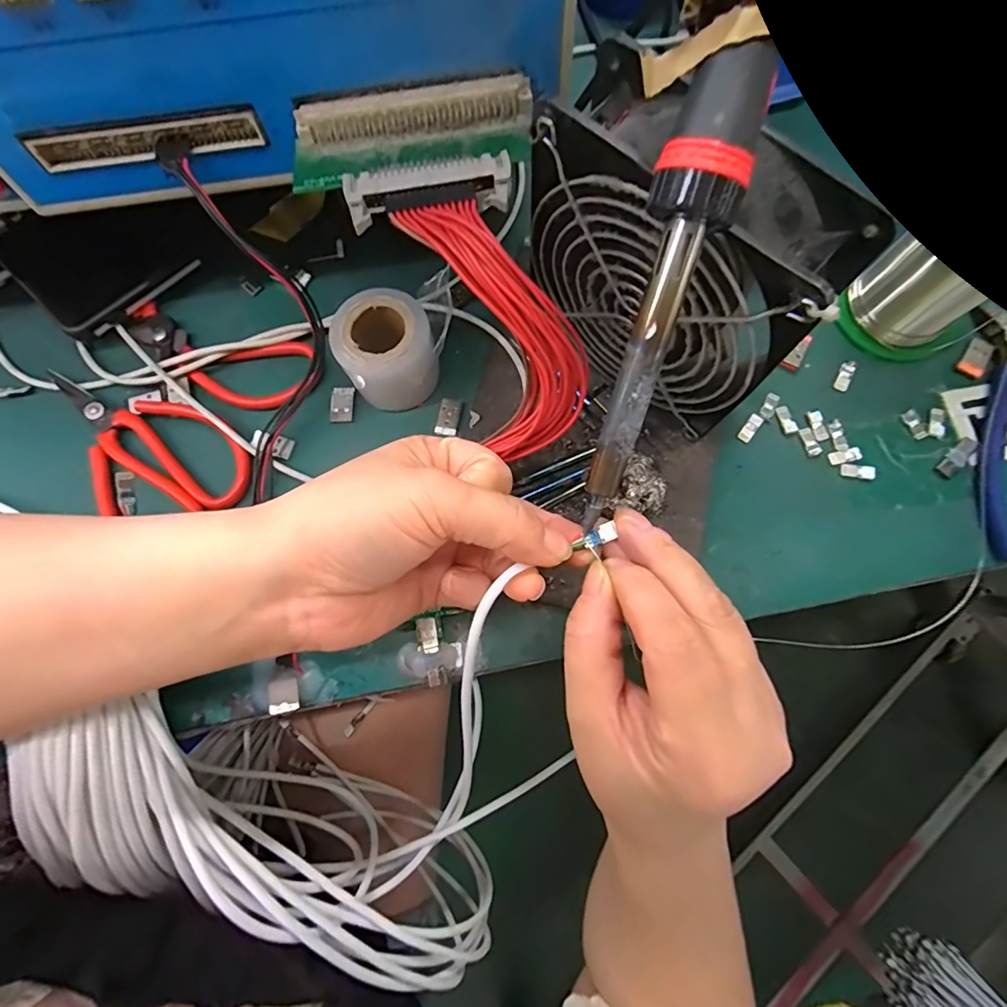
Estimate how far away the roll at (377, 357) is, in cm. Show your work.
Opposite edges: (383, 288), (383, 410)
Actual size ≈ 6.4 cm
Size in pixels = 410 - 288 = 122 px
Focal length ≈ 490 px
Distance = focal length · actual size / size in pixels = 490 · 6.4 / 122 = 25.7 cm
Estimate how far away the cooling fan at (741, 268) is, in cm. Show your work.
Opposite edges: (536, 106), (831, 302)
Actual size ≈ 15.2 cm
Size in pixels = √((831 - 536)² + (302 - 106)²) = 354 px
Distance = focal length · actual size / size in pixels = 490 · 15.2 / 354 = 21.0 cm
